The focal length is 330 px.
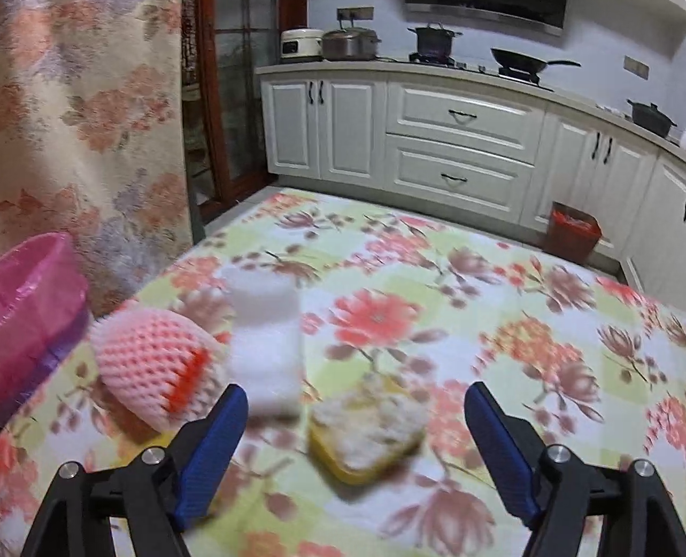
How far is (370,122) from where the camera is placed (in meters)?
1.51

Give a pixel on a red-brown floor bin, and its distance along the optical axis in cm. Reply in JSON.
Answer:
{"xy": [572, 232], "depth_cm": 112.6}

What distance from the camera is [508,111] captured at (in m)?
1.18

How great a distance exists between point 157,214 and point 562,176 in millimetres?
1521

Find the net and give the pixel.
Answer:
(155, 369)

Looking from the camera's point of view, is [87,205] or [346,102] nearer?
[87,205]

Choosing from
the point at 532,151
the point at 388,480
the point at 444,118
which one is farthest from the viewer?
the point at 444,118

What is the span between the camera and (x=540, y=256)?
35.6cm

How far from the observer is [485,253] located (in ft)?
1.17

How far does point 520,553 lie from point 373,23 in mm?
2294

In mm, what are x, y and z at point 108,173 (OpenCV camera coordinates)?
(-404, -189, 444)

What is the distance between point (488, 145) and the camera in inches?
51.45

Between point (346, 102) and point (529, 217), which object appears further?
point (346, 102)

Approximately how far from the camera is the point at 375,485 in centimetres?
16.8

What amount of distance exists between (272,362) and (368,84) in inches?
61.33

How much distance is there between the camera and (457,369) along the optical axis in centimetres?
23.4

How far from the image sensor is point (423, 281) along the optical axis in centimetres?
32.0

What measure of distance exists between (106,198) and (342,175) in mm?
1438

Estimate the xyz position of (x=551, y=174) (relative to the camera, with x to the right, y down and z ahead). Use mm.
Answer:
(928, -488, 1221)
